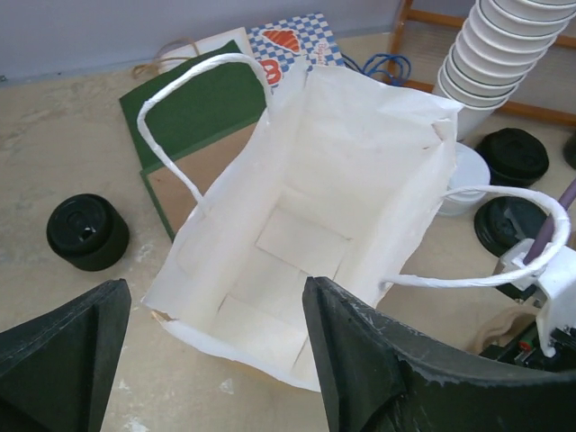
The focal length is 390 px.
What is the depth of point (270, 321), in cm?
47.4
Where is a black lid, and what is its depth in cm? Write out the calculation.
Pixel: (512, 152)
Endpoints: (490, 168), (542, 145)
Apparent span = sqrt((542 - 490)^2 + (168 - 145)^2) = 57 px
Actual span: about 7.9 cm
Depth = focal length * actual span / apparent span = 390 * 7.9 / 57 = 54.1 cm
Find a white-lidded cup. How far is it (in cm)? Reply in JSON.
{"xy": [472, 171], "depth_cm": 49.7}
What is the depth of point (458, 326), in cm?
46.4
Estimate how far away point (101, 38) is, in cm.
63.8
